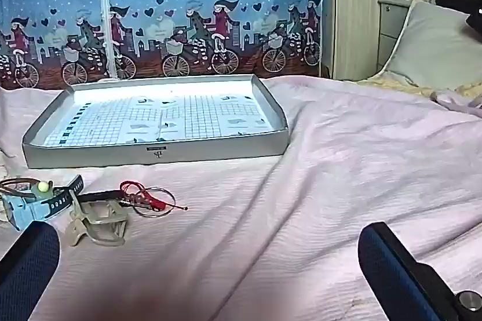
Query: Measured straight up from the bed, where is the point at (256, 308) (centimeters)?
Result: ~0.0 cm
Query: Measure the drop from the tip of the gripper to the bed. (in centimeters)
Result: ~12.0 cm
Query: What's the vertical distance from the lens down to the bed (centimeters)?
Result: ~20.2 cm
